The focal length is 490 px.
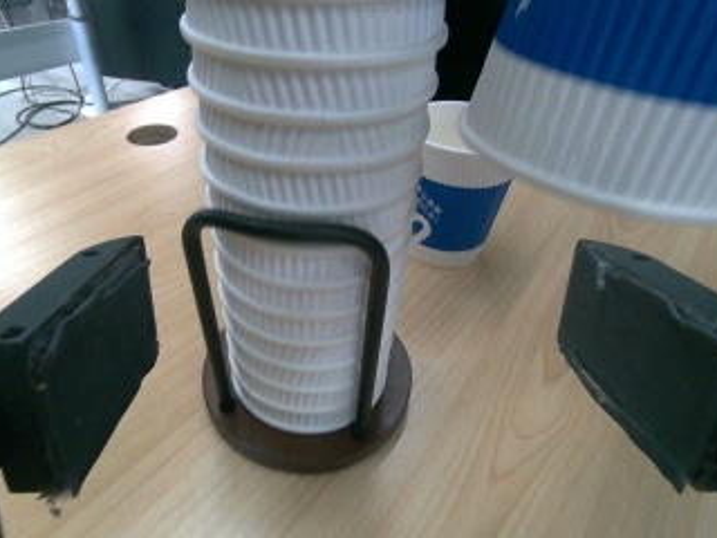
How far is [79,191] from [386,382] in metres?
0.300

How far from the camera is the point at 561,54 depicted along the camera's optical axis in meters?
0.103

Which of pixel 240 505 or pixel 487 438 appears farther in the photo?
pixel 487 438

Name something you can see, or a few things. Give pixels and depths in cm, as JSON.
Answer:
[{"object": "holder", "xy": [305, 422], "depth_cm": 21.6}]

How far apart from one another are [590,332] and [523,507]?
0.538ft

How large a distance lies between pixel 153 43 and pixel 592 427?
1978 mm

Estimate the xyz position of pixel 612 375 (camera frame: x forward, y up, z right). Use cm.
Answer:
(8.2, -1.7, 4.1)

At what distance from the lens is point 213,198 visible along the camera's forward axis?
0.161m

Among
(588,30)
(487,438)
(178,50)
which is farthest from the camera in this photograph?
(178,50)

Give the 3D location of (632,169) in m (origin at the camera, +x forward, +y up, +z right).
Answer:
(0.102, 0.020, 0.055)

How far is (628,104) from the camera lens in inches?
3.85

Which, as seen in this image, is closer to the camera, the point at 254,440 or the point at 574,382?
the point at 254,440

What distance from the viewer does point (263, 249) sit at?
16.0cm

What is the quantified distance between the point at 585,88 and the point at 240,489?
7.82 inches

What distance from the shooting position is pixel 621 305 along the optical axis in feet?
0.256

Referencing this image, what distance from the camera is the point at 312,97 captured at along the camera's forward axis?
125 millimetres

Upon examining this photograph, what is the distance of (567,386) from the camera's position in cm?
27.0

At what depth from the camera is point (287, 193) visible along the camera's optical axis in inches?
5.64
